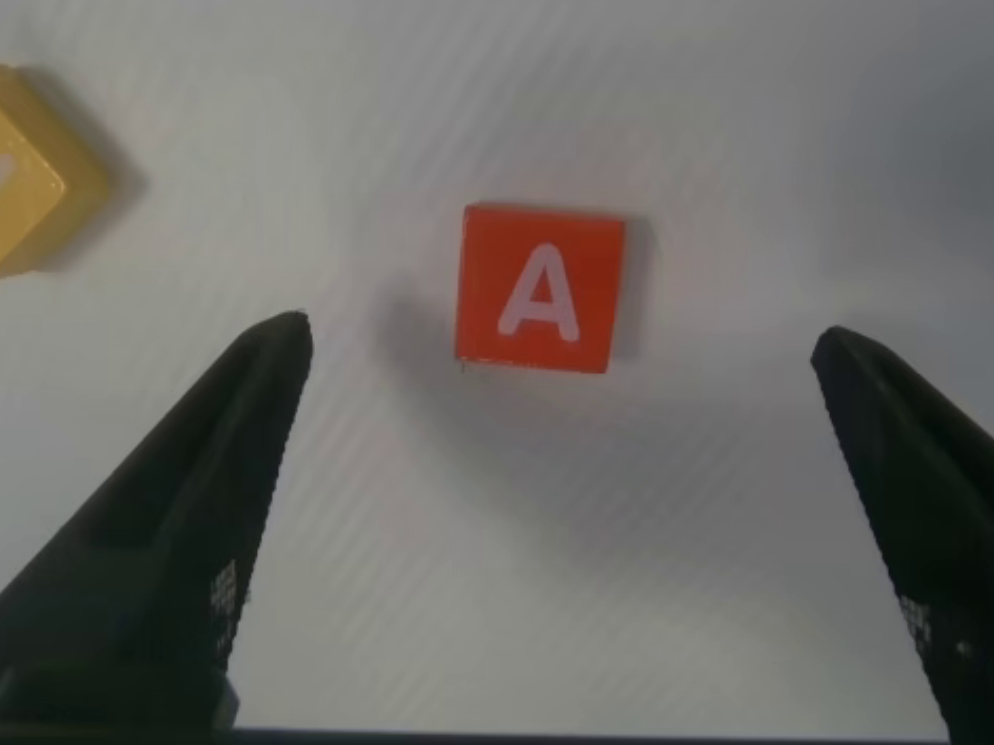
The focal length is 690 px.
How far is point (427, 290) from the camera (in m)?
0.145
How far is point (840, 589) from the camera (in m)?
0.161
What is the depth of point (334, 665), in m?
0.173
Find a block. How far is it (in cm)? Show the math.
Pixel: (541, 288)
Edges: (459, 281), (616, 296)
Apparent span = sqrt((616 - 459)^2 + (296 - 281)^2) = 158 px
Physical span: about 3.0 cm
Depth = focal length * physical span / apparent span = 690 * 3.0 / 158 = 13.1 cm
